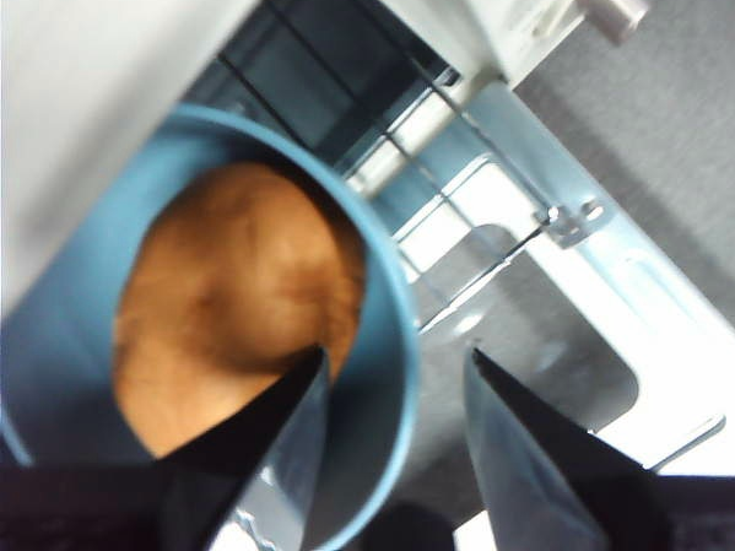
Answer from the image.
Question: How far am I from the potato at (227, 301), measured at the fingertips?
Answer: 4.3 cm

